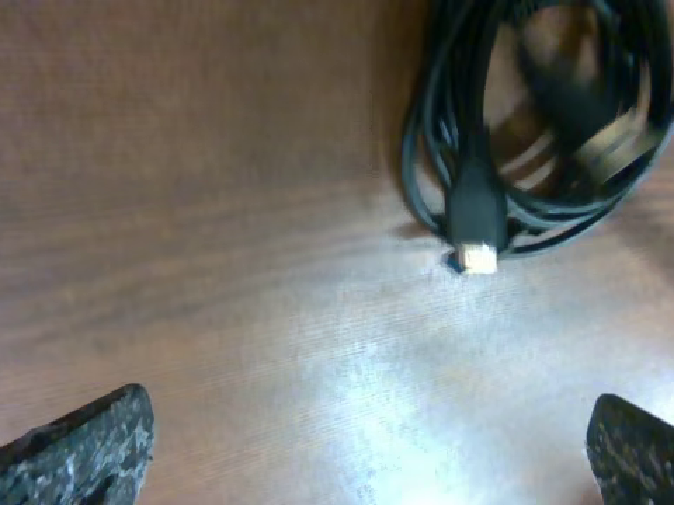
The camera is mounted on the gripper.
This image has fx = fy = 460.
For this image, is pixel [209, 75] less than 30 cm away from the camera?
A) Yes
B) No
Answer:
A
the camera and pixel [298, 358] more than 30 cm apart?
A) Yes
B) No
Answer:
B
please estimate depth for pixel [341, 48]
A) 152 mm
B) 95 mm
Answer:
A
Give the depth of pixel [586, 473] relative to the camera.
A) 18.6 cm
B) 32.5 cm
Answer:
B
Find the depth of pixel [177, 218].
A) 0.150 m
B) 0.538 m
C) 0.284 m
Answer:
A
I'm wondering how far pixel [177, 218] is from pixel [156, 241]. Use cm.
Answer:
1.0 cm.
